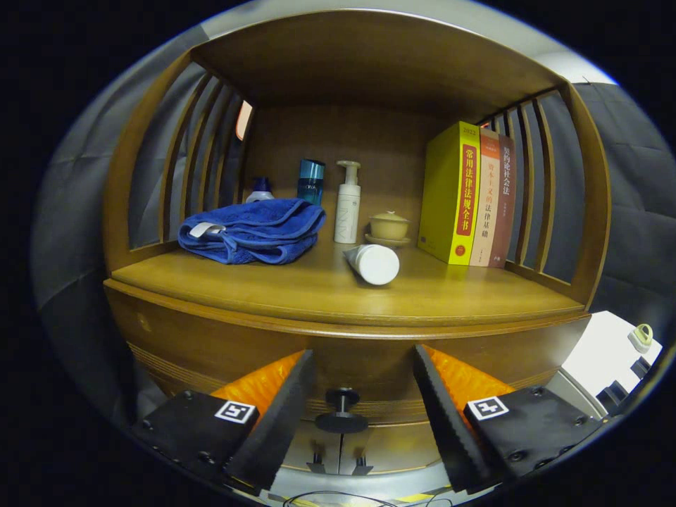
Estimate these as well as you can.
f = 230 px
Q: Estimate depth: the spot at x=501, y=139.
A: Around 280 mm.
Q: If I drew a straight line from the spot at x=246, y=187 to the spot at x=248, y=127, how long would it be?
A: Around 168 mm.
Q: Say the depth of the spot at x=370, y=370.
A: Around 140 mm.
